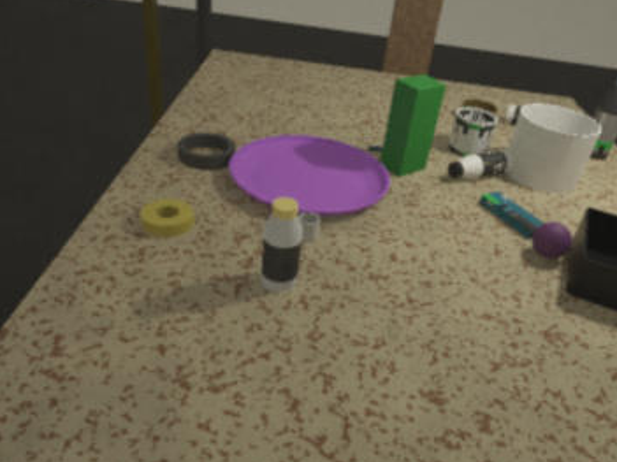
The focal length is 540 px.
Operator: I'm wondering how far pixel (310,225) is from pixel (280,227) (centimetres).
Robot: 13.3
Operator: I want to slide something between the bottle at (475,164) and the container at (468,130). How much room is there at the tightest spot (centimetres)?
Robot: 3.4
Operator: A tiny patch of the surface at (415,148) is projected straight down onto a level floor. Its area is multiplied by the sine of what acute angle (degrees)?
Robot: 0
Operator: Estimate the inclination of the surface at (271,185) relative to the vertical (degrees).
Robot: 90
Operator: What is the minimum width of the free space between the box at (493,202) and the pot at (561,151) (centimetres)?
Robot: 10.1
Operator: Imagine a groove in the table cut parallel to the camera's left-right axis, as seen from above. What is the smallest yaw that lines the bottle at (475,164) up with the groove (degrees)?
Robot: 27
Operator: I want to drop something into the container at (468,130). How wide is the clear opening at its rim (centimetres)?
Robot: 7.8
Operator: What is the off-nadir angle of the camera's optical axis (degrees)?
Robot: 56
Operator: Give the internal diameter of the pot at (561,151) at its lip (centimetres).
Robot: 14.4
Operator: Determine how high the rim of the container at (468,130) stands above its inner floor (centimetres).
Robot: 7.4
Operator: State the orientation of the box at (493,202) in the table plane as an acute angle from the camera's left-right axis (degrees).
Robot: 62
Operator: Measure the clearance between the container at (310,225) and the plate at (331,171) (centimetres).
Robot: 1.8
